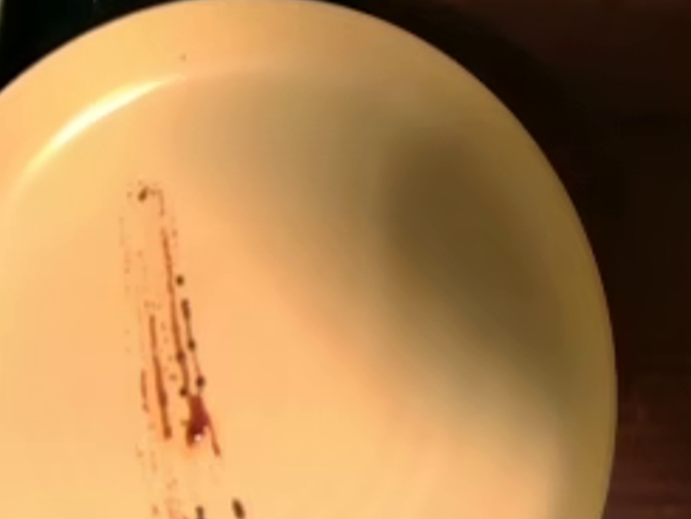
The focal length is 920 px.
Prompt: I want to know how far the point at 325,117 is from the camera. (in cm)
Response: approximately 23.2 cm

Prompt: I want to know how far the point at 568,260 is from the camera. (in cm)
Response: approximately 20.8 cm

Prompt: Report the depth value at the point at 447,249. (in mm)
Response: approximately 223 mm

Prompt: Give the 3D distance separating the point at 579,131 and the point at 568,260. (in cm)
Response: approximately 5.4 cm

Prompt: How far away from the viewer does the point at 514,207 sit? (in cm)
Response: approximately 21.4 cm

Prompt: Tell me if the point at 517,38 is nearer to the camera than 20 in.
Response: yes

